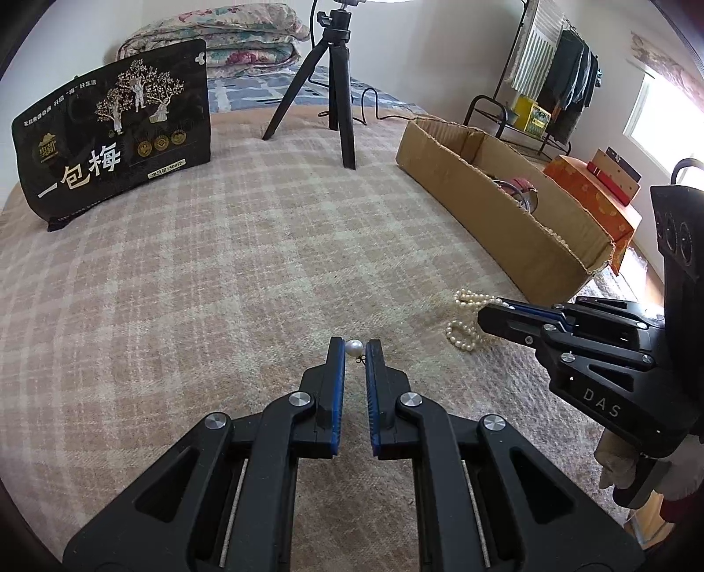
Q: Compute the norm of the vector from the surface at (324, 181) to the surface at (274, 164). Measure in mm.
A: A straight line from the surface at (324, 181) to the surface at (274, 164) would be 65 mm long.
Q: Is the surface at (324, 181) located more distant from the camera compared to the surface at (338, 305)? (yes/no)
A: Yes
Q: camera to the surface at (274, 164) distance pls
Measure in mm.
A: The surface at (274, 164) sits 272 mm from the camera.
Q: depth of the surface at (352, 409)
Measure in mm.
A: In camera coordinates, the surface at (352, 409) has a depth of 128 mm.
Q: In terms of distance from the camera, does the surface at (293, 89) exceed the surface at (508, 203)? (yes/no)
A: Yes
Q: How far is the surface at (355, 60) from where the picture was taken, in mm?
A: From the lens, the surface at (355, 60) is about 1269 mm away.
